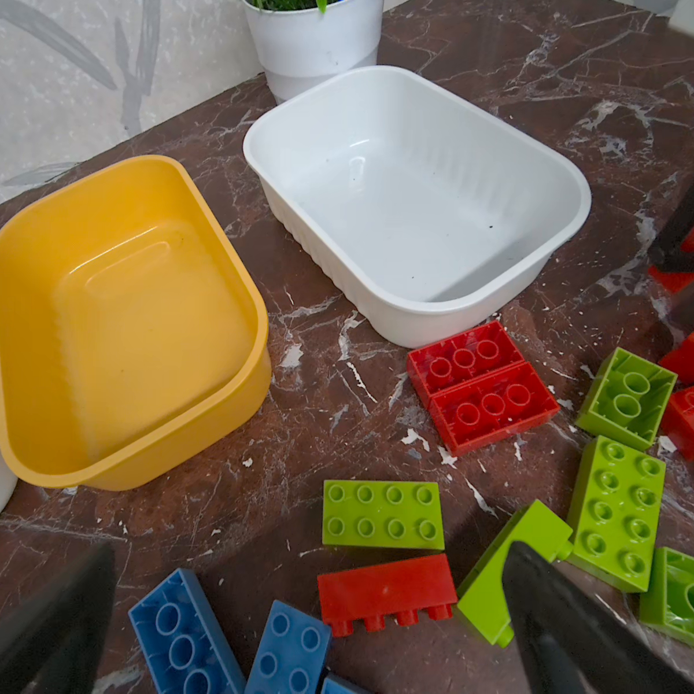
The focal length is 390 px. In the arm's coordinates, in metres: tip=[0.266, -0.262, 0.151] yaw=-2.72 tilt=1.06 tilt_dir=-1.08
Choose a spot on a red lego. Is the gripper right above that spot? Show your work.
Red lego: at (397, 589)
Where the gripper would land: (336, 596)
Gap right in the picture ≈ 0.028 m
Gap up in the picture ≈ 0.002 m
Picture right, in the arm's axes = (cos(yaw), sin(yaw)) = (cos(-2.72), sin(-2.72)) = (-0.912, -0.409)
Picture up, in the arm's axes = (-sin(yaw), cos(yaw)) = (0.409, -0.912)
Move = gap right * picture right + gap up * picture up = 0.028 * (-0.912, -0.409) + 0.002 * (0.409, -0.912) = (-0.025, -0.013) m
New position = tip + move = (0.266, -0.262) + (-0.025, -0.013) = (0.241, -0.275) m
Length of the move = sqrt((-0.025)^2 + (-0.013)^2) = 0.028 m
Lined up (within 0.02 m)? 0.028 >= 0.02, so no
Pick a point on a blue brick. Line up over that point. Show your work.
Blue brick: at (188, 656)
Where the gripper would land: (336, 596)
Gap right in the picture ≈ -0.077 m
Gap up in the picture ≈ -0.022 m
Picture right, in the arm's axes = (cos(yaw), sin(yaw)) = (cos(-2.72), sin(-2.72)) = (-0.912, -0.409)
Picture up, in the arm's axes = (-sin(yaw), cos(yaw)) = (0.409, -0.912)
Move = gap right * picture right + gap up * picture up = -0.077 * (-0.912, -0.409) + (-0.022) * (0.409, -0.912) = (0.061, 0.052) m
New position = tip + move = (0.266, -0.262) + (0.061, 0.052) = (0.327, -0.210) m
Length of the move = sqrt(0.061^2 + 0.052^2) = 0.080 m
Lined up to begin with (within 0.02 m)? 0.080 >= 0.02, so no
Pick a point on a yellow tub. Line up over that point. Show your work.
Yellow tub: at (126, 312)
Where the gripper would land: (336, 596)
Gap right in the picture ≈ -0.169 m
Gap up in the picture ≈ 0.197 m
Picture right, in the arm's axes = (cos(yaw), sin(yaw)) = (cos(-2.72), sin(-2.72)) = (-0.912, -0.409)
Picture up, in the arm's axes = (-sin(yaw), cos(yaw)) = (0.409, -0.912)
Move = gap right * picture right + gap up * picture up = -0.169 * (-0.912, -0.409) + 0.197 * (0.409, -0.912) = (0.235, -0.111) m
New position = tip + move = (0.266, -0.262) + (0.235, -0.111) = (0.501, -0.373) m
Length of the move = sqrt(0.235^2 + (-0.111)^2) = 0.260 m
Lined up to begin with (within 0.02 m)? 0.260 >= 0.02, so no
